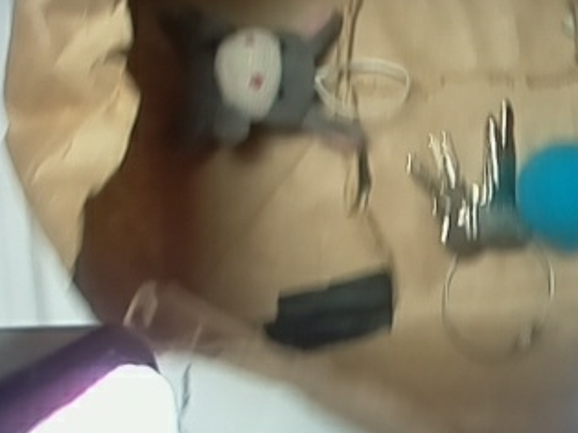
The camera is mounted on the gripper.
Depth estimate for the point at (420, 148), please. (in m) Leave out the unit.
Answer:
0.256
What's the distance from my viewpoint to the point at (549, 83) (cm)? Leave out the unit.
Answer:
24.7
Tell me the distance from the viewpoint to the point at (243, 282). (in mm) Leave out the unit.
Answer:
266
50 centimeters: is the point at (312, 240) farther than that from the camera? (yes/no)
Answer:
No.
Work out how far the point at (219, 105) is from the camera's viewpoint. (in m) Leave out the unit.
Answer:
0.231
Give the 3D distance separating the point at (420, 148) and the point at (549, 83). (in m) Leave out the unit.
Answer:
0.063
